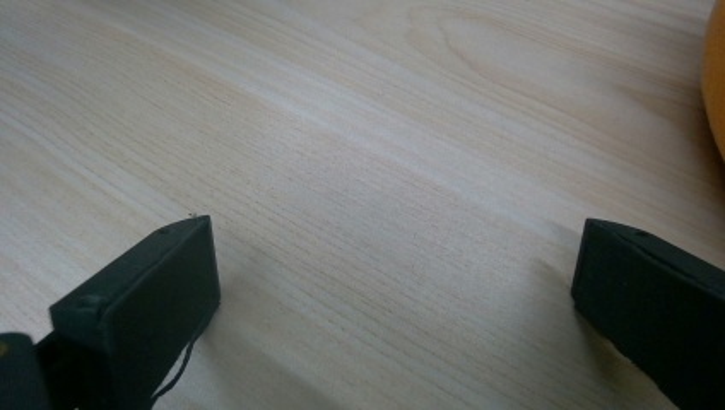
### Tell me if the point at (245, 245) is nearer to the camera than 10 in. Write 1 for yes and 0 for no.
1

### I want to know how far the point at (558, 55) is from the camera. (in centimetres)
14.1

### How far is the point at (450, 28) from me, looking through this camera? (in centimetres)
14.8

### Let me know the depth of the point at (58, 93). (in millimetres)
133

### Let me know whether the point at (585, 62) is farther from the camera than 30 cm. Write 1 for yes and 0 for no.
0

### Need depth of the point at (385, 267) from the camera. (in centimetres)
10.4

